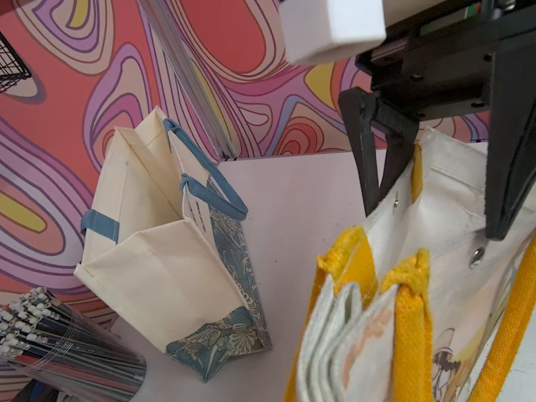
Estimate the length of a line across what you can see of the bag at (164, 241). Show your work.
Real span ~ 32.2 cm
Opposite edges: (101, 172), (263, 350)
Apparent span = sqrt((263 - 101)**2 + (350 - 172)**2) = 241 px
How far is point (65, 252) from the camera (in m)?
0.554
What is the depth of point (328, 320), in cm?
10.3
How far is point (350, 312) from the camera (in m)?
0.112
